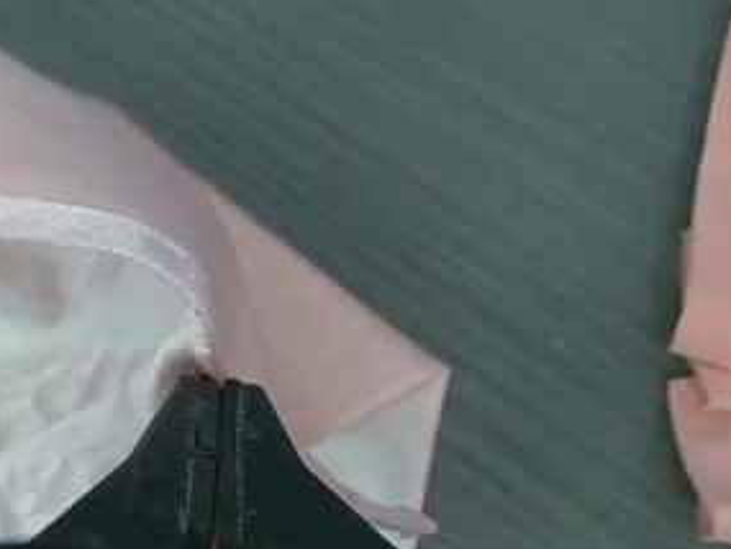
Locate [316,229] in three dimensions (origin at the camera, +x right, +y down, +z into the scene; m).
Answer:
(-0.022, -0.019, 0.431)

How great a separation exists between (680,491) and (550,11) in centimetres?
21.3

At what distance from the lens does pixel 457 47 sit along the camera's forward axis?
0.457 metres

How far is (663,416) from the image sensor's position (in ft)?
1.326

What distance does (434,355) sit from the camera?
413mm

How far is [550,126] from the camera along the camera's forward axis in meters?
0.444

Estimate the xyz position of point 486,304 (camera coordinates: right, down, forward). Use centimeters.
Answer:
(4.8, 1.2, 42.0)

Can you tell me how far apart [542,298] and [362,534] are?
33.9 centimetres

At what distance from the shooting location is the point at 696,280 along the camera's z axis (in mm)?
396

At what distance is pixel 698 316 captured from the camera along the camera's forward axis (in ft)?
1.280

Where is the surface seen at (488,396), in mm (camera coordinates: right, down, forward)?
(48, 48, 407)

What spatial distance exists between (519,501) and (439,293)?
88mm

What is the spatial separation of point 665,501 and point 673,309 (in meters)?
0.076

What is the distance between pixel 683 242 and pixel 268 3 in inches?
8.30

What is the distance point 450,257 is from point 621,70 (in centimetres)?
11.4

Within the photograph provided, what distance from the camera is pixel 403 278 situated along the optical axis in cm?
42.3

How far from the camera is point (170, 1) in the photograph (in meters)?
0.469

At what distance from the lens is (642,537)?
390mm
